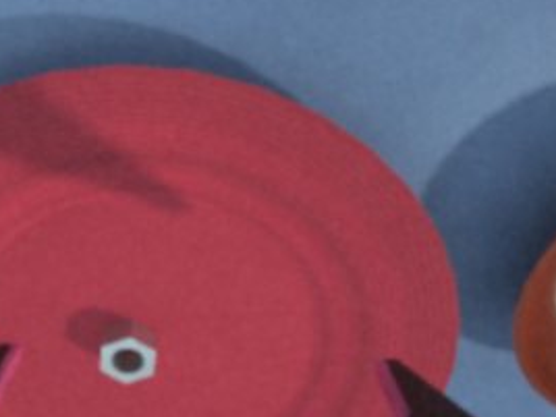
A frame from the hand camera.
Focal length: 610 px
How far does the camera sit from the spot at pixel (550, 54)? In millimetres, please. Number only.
197
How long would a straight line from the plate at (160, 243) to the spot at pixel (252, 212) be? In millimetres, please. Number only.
33
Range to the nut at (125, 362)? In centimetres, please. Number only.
22.5
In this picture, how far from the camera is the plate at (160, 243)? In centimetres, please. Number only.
20.7
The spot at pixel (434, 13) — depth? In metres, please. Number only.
0.185
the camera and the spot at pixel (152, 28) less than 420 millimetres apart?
Yes.
